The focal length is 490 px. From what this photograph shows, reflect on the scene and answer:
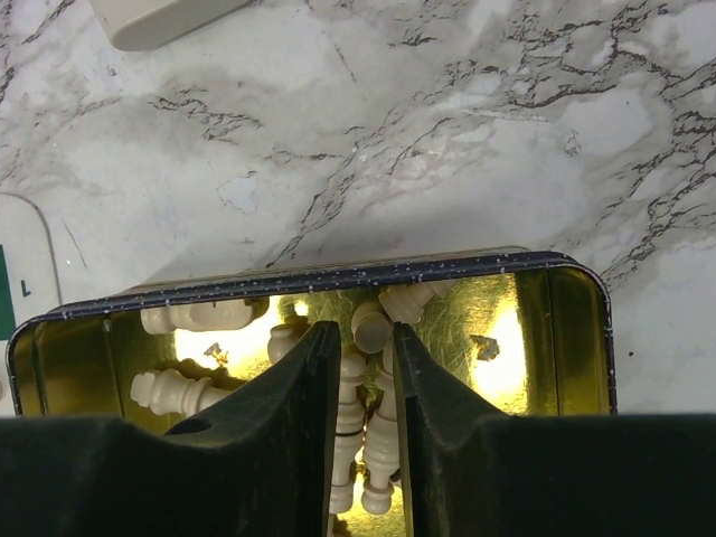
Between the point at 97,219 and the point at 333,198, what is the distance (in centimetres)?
9.2

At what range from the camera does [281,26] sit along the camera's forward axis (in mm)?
179

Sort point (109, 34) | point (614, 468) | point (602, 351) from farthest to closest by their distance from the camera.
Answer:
point (109, 34)
point (602, 351)
point (614, 468)

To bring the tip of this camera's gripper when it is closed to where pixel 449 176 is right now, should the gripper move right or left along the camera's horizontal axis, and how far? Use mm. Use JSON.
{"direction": "right", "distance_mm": 32}

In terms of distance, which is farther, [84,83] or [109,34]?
[84,83]

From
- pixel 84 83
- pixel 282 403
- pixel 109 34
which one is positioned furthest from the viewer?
pixel 84 83

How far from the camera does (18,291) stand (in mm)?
195

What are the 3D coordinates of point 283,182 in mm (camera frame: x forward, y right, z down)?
(185, -28, -32)

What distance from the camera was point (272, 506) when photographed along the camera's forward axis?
6.2 cm

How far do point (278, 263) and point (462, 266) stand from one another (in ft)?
0.266

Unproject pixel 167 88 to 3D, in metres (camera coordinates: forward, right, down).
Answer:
(0.184, -0.071, -0.067)

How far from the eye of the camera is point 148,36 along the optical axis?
0.565 feet

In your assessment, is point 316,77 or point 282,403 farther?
point 316,77

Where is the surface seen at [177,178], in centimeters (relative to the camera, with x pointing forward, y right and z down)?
(18.7, -6.8, -3.4)

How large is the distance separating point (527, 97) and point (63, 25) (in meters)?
0.174

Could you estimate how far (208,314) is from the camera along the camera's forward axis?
0.171 metres

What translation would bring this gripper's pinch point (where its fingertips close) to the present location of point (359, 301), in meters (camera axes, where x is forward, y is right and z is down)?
(0.033, -0.001, -0.007)

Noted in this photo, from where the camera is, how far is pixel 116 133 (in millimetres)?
187

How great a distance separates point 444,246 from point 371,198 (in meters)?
0.033

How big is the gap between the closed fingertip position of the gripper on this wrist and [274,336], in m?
0.039

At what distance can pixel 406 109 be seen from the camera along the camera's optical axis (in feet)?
0.586

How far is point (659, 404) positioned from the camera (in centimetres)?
18.4

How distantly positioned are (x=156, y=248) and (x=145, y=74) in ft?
0.213

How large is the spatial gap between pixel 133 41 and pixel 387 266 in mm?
121

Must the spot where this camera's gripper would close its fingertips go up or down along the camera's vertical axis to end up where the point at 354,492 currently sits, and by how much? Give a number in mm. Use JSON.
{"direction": "down", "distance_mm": 68}

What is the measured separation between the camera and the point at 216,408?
83 millimetres
